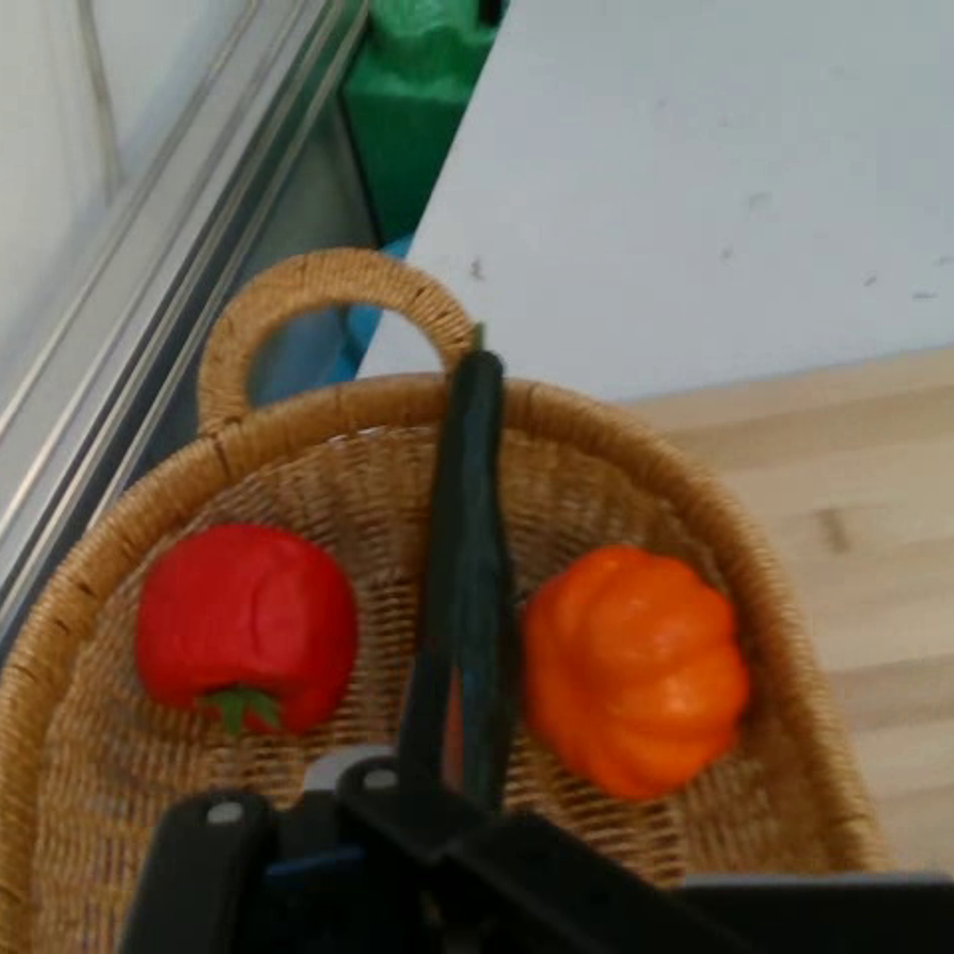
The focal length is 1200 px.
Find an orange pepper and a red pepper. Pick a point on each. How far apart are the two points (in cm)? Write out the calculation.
Orange pepper: at (635, 670), depth ≈ 36.6 cm
Red pepper: at (241, 623), depth ≈ 39.6 cm
Offset across the image ≈ 12.6 cm
Depth offset = 39.6 − 36.6 = 3.0 cm
Distance = √(offset across the image² + depth offset²) = √(12.6² + 3.0²) = 13.0 cm
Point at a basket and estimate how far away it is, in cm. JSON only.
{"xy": [60, 658], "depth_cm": 40.8}
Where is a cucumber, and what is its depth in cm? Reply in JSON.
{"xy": [466, 539], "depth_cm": 39.7}
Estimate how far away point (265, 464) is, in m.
0.449
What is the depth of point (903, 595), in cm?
45.4
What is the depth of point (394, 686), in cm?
44.9
